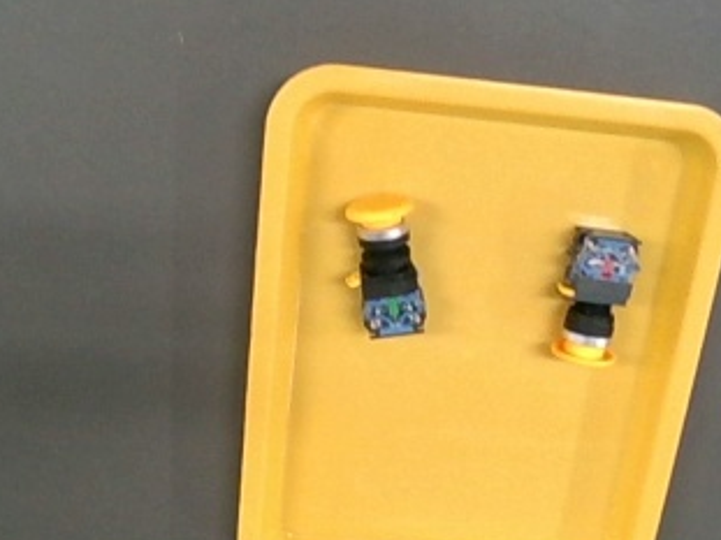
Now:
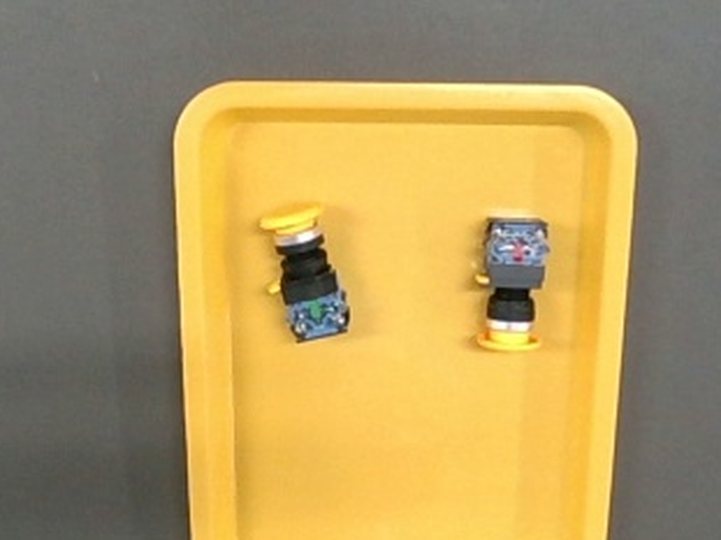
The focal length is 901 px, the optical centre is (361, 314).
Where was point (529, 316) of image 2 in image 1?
[608, 332]
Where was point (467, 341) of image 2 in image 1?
[538, 348]
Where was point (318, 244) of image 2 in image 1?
[404, 242]
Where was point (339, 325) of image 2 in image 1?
[415, 325]
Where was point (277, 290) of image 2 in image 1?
[356, 285]
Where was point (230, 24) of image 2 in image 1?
out of view
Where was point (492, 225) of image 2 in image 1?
[584, 237]
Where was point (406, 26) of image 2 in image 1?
[519, 20]
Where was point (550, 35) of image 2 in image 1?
[665, 46]
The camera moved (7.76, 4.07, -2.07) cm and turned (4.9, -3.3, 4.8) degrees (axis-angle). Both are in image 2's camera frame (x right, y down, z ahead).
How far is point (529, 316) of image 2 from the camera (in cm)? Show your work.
In image 1: (608, 332)
Lens distortion: small
Without the rotation = (608, 332) rotated by (-4.9, 3.3, -4.8) degrees = (670, 387)
Shift in x = 670 - 529 = 141 px
Pixels from centre = 670 - 361 = 309 px
Depth = (focal length × move right - pixels from centre × move ahead) / shift = (901 × 7.76 - 309 × (-2.07)) / 141 = (6991.76 - (-639.63)) / 141 = 7631.39 / 141 = 54.1 cm
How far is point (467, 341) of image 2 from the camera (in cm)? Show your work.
In image 1: (538, 348)
Lens distortion: small
Without the rotation = (538, 348) rotated by (-4.9, 3.3, -4.8) degrees = (599, 409)
Shift in x = 599 - 467 = 132 px
Pixels from centre = 599 - 361 = 238 px
Depth = (focal length × move right - pixels from centre × move ahead) / shift = (901 × 7.76 - 238 × (-2.07)) / 132 = (6991.76 - (-492.66)) / 132 = 7484.42 / 132 = 56.7 cm
